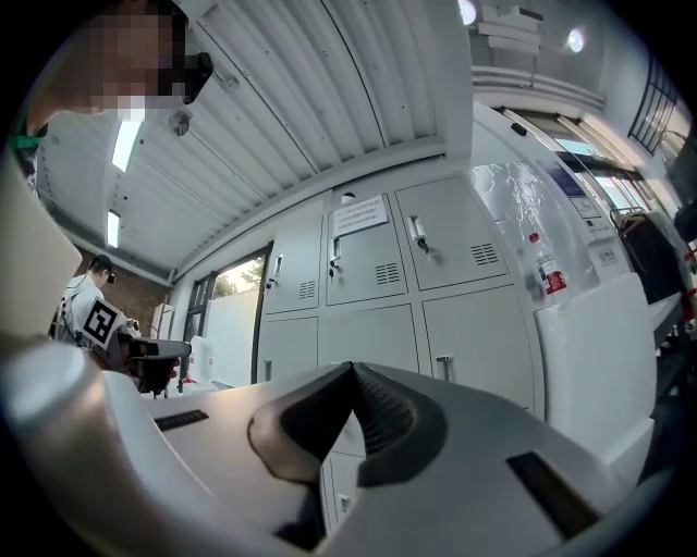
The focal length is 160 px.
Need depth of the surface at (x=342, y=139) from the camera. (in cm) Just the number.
122
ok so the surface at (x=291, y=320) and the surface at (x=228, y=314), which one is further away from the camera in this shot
surface at (x=228, y=314)
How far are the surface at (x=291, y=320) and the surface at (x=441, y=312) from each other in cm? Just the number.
49
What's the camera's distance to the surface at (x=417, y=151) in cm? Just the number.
116
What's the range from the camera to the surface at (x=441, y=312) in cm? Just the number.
39
